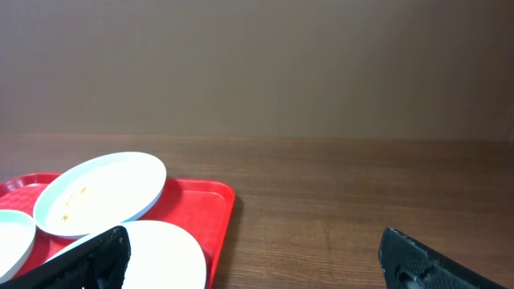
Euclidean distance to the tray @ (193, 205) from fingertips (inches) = 12.5
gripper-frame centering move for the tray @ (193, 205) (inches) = left 3.7; down 7.0
